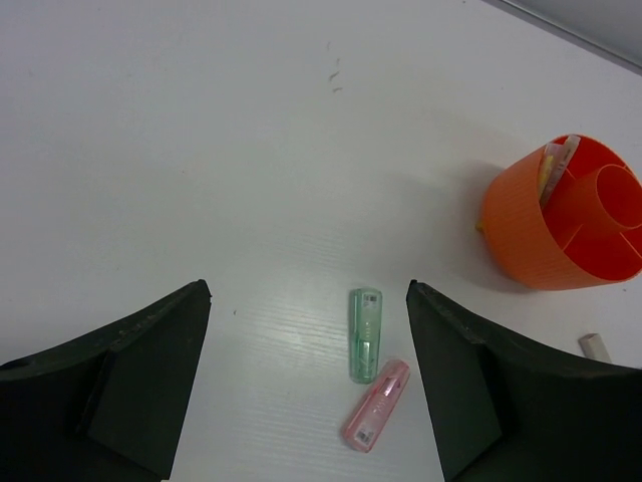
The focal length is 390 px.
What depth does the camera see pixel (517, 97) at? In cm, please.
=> 50.4
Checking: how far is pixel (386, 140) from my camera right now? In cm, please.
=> 42.6
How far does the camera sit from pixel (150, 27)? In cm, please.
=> 37.7
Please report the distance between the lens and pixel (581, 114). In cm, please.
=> 53.4
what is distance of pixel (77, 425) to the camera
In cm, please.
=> 7.1
